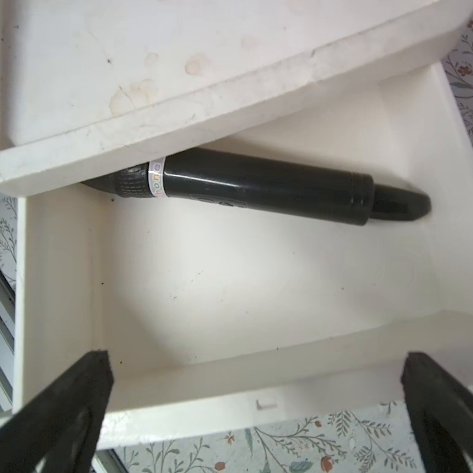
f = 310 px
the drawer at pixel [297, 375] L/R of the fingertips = right
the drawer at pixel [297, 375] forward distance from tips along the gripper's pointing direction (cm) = 3
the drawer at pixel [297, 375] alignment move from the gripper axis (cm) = right by 2, down by 5
